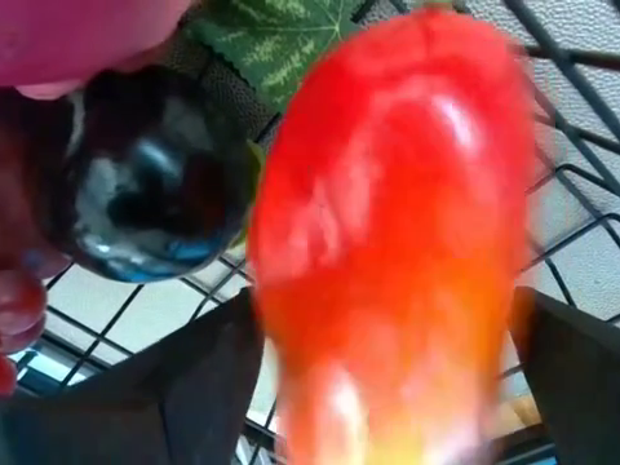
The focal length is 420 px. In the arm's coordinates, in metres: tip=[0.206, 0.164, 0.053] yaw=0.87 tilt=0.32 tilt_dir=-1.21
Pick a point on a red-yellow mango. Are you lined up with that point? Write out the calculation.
Red-yellow mango: at (386, 246)
Where the gripper would land: (386, 302)
Gap right in the image ≈ -0.001 m
Gap up in the image ≈ 0.029 m
Image right, in the arm's axes = (cos(yaw), sin(yaw)) = (cos(0.87), sin(0.87)) = (0.645, 0.764)
Image up, in the arm's axes = (-sin(yaw), cos(yaw)) = (-0.764, 0.645)
Move = gap right · image right + gap up · image up = -0.001 · (0.645, 0.764) + 0.029 · (-0.764, 0.645) = (-0.023, 0.018) m
Goal = tip + move = (0.206, 0.164) + (-0.023, 0.018) = (0.183, 0.182) m
Length of the move = √((-0.023)² + 0.018²) = 0.029 m
Lined up (within 0.02 m)? 0.029 ≥ 0.02, so no
